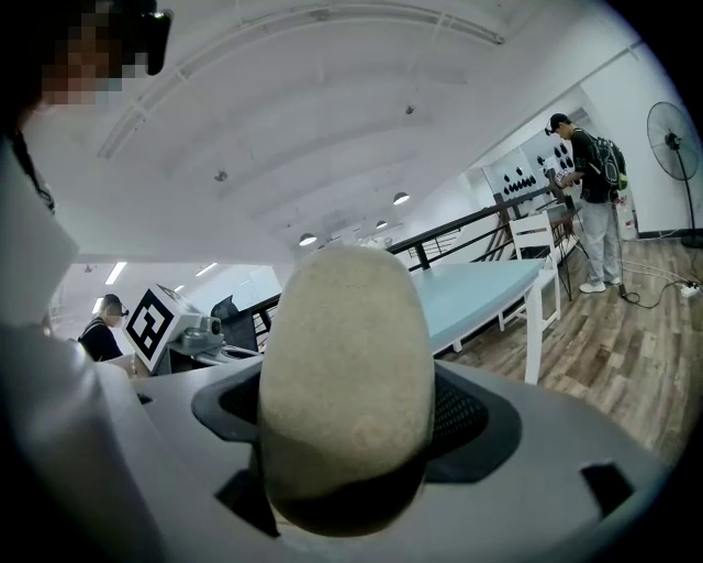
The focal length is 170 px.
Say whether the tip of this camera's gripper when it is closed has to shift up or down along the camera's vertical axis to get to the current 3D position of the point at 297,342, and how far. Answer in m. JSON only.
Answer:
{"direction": "up", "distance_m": 0.021}

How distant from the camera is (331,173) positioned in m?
3.801

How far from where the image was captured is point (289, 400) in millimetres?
67

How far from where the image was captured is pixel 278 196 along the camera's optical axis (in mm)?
3686

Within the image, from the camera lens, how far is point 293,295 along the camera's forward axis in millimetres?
86

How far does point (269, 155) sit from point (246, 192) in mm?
1016

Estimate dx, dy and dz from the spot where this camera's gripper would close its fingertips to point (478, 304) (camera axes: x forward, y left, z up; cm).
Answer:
(30.8, -37.4, -2.8)

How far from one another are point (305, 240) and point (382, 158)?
3.077m

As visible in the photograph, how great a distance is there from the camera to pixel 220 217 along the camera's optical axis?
2.679m

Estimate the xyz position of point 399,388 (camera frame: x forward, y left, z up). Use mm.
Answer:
(71, -23, -55)

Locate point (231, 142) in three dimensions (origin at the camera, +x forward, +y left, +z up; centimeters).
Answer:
(167.1, 174.8, 192.8)

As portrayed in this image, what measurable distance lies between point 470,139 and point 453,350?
13.210 feet

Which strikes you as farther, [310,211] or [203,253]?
[310,211]

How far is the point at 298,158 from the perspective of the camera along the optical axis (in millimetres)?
2890

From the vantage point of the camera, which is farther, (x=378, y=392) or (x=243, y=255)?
(x=243, y=255)

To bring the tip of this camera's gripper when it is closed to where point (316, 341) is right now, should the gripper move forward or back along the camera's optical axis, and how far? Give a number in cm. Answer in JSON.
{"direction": "back", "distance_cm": 2.9}

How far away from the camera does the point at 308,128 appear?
219.3 centimetres

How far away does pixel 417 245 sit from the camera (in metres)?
1.293

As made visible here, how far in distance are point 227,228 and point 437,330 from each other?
4054 millimetres

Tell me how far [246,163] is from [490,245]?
486.4 centimetres

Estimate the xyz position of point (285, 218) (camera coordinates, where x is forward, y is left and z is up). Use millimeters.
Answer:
(4444, 1947, 1671)

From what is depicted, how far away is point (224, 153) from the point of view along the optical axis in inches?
68.22

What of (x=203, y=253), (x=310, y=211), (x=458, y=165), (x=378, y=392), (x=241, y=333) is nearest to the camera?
(x=378, y=392)

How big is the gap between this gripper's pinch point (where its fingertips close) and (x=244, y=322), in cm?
125.1

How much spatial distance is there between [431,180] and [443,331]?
5331 mm

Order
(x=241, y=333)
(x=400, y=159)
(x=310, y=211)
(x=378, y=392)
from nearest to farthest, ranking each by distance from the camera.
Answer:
(x=378, y=392) → (x=241, y=333) → (x=400, y=159) → (x=310, y=211)

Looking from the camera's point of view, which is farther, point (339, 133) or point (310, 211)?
point (310, 211)
